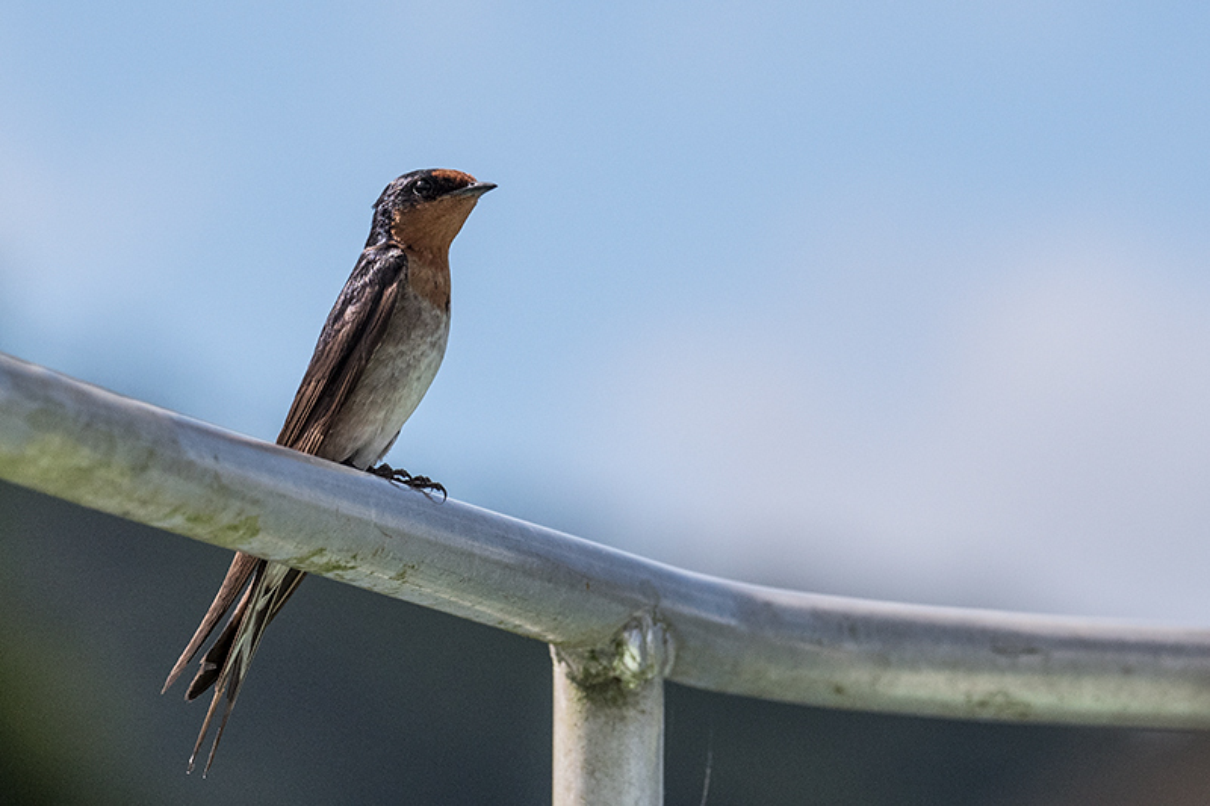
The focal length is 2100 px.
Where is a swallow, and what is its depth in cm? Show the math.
Position in the image: (350, 399)
Edge pixels: (191, 771), (454, 173)
Size in the image = sqrt((454 - 191)**2 + (771 - 173)**2) = 653 px
Actual size ~ 14.5 cm
Distance = focal length * actual size / size in the image = 2100 * 14.5 / 653 = 46.6 cm
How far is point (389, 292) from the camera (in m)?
0.466
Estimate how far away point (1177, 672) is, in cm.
30.6
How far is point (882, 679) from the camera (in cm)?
30.1
